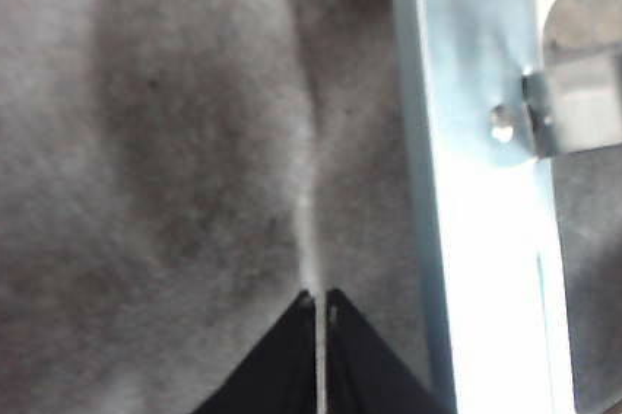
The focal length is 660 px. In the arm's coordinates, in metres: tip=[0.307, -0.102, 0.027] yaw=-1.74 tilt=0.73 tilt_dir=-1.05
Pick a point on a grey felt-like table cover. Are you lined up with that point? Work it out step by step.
Grey felt-like table cover: pixel (64, 123)
Going straight down, the gripper lands at: (321, 285)
Offset right in the image ≈ -0.049 m
Offset up in the image ≈ 0.030 m
Image right, in the arm's axes = (cos(yaw), sin(yaw)) = (cos(-1.74), sin(-1.74)) = (-0.168, -0.986)
Image up, in the arm's axes = (-sin(yaw), cos(yaw)) = (0.986, -0.168)
Move = offset right × image right + offset up × image up = -0.049 × (-0.168, -0.986) + 0.030 × (0.986, -0.168) = (0.038, 0.043) m
Target = tip + move = (0.307, -0.102) + (0.038, 0.043) = (0.345, -0.059) m
Distance to move = √(0.038² + 0.043²) = 0.057 m
Lined up (within 0.02 m)? 0.057 ≥ 0.02, so no
